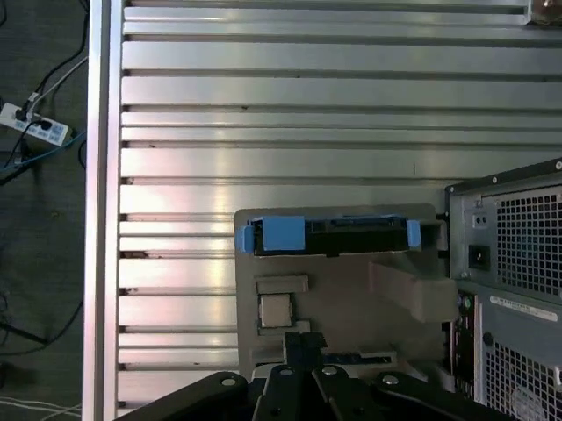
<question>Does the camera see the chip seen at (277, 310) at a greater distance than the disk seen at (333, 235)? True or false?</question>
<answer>True.</answer>
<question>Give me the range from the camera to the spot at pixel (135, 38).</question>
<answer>About 38.5 cm.</answer>
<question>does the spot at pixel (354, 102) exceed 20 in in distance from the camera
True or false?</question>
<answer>False.</answer>
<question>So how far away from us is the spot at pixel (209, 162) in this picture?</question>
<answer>About 38.0 cm.</answer>
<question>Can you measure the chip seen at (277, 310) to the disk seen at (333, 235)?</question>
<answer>About 16.3 cm.</answer>
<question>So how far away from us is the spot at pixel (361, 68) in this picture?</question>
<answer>About 38.8 cm.</answer>
